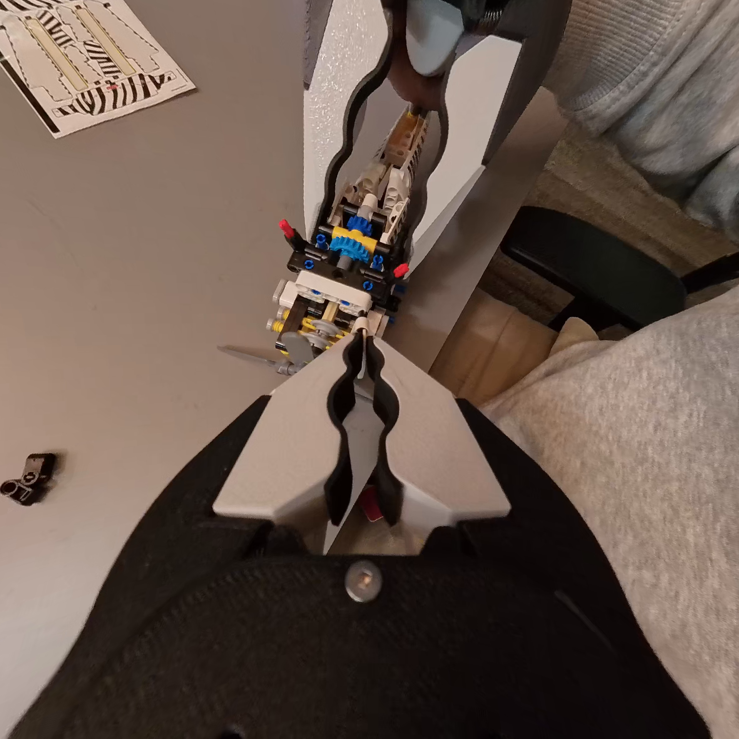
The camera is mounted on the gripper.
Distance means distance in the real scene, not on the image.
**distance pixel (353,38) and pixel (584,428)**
23.1 cm.

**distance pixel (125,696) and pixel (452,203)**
17.9 cm.

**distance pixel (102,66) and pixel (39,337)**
21.7 cm.

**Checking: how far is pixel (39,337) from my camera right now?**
17.8 cm.

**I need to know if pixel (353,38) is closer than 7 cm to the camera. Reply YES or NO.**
NO.

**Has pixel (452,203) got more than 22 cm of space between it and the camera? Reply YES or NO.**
NO.

